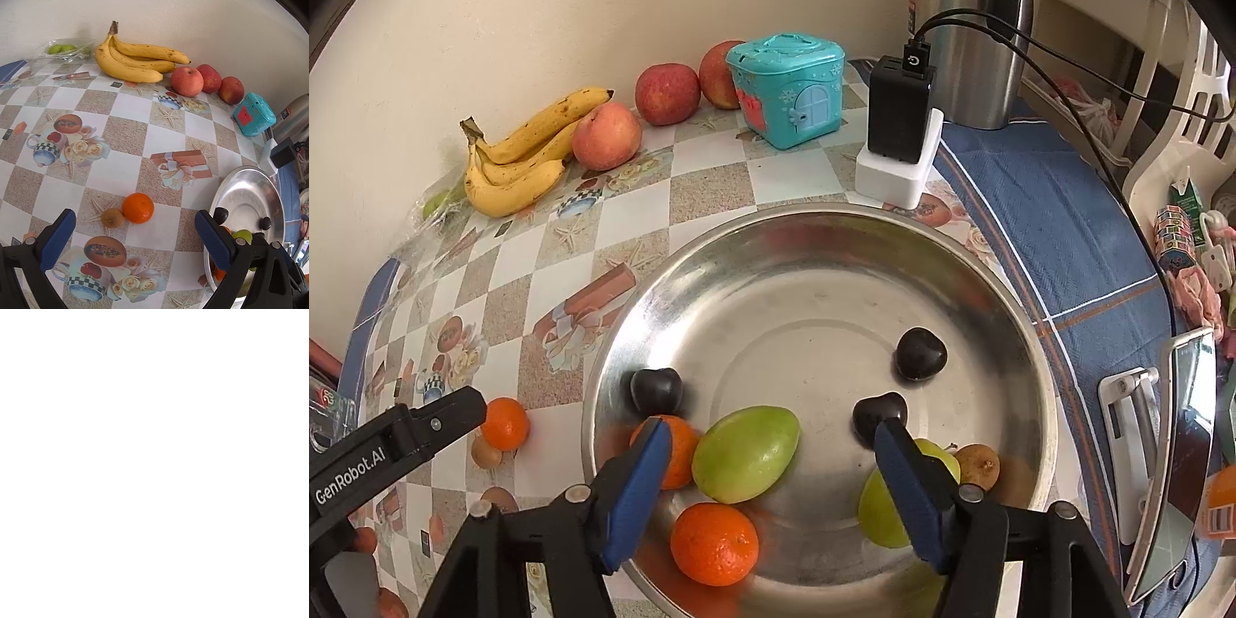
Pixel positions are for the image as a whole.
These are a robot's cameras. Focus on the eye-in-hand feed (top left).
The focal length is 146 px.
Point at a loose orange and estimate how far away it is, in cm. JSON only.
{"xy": [138, 208], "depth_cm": 15.5}
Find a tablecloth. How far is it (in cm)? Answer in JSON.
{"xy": [131, 133], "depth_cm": 22.3}
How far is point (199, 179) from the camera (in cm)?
20.9
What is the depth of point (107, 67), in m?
0.255
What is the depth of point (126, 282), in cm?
14.2
